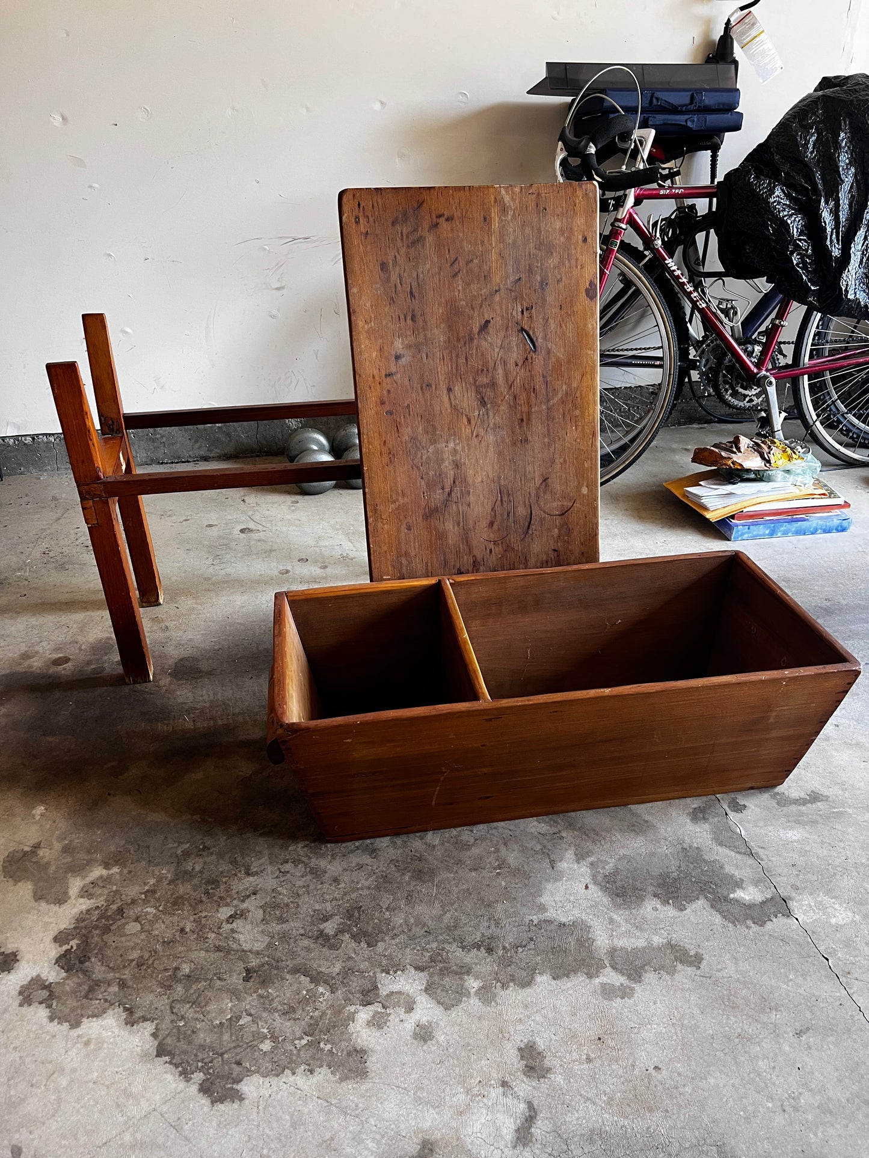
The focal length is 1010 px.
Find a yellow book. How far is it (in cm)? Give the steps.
Location: (741, 503)
Edges: (666, 488), (824, 493)
Size in pixels = √((824 − 666)² + (493 − 488)²) = 158 px
Real size ≈ 40.1 cm
Distance from the camera = focal length × real size / size in pixels = 1010 × 40.1 / 158 = 256.3 cm
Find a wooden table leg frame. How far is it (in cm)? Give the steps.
Location: (128, 488)
Edges: (104, 317), (128, 682)
Size in pixels = √((128 − 104)² + (682 − 317)²) = 366 px
Real size ≈ 69.0 cm
Distance from the camera = focal length × real size / size in pixels = 1010 × 69.0 / 366 = 190.4 cm
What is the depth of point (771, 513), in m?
2.50
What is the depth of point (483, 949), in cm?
140.1
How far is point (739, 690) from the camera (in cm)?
147.5
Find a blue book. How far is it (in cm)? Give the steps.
Location: (786, 526)
Edges: (720, 530), (850, 521)
Size in pixels = √((850 − 720)² + (530 − 521)²) = 130 px
Real size ≈ 32.2 cm
Distance from the camera = focal length × real size / size in pixels = 1010 × 32.2 / 130 = 250.2 cm
